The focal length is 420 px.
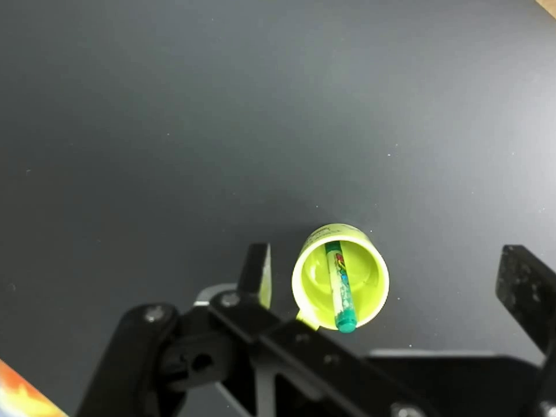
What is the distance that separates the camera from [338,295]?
38.1 cm

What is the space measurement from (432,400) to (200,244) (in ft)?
1.38

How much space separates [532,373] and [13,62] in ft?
1.85

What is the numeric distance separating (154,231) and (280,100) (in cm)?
20.3

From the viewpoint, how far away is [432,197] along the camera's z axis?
451 millimetres

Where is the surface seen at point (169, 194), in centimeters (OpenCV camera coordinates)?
(-12.0, -1.6, 48.4)

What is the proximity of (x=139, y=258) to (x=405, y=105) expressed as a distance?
1.118ft

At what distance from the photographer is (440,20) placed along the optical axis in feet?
1.42

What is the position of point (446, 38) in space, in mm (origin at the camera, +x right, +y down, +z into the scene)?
(176, -178, 435)

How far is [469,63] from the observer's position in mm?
434

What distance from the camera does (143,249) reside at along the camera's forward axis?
1.620ft

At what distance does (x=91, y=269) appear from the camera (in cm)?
50.4

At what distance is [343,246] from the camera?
462 mm

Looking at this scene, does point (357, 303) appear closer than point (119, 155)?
Yes

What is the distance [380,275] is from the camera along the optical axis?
15.03 inches

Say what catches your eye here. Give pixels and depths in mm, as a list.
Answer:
- marker (341,281): 392 mm

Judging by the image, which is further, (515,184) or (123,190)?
(123,190)

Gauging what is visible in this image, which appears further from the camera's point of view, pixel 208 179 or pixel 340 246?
pixel 208 179
